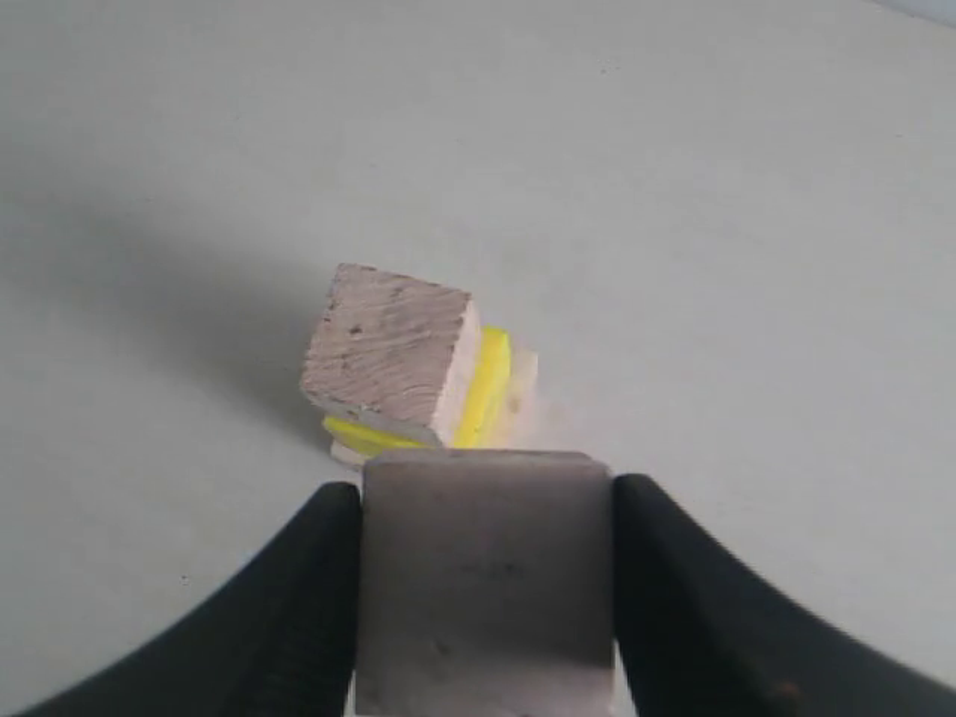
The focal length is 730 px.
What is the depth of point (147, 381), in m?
0.452
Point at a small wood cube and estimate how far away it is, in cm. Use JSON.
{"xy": [396, 342], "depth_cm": 24.9}
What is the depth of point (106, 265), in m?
0.477
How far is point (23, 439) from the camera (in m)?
0.446
